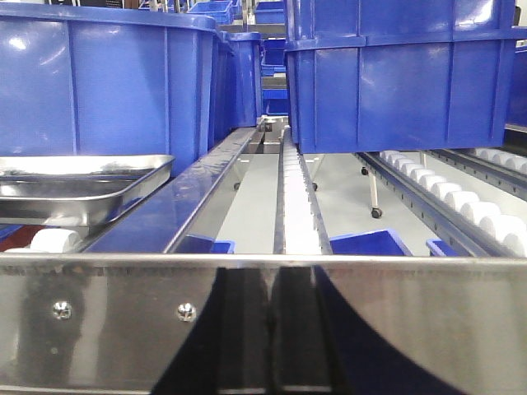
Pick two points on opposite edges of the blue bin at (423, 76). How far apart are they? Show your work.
Physical span ≈ 32.6 cm
Opposite edges: (288, 76), (510, 76)
Span in the image = 510 - 288 = 222 px
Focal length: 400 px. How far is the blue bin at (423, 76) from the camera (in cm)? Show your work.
Depth = focal length · physical span / span in the image = 400 · 32.6 / 222 = 58.7 cm
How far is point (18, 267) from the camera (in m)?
0.175
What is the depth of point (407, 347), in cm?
16.3
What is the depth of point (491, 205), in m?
0.360
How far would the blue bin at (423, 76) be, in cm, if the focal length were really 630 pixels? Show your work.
Depth = focal length · physical span / span in the image = 630 · 32.6 / 222 = 92.5 cm
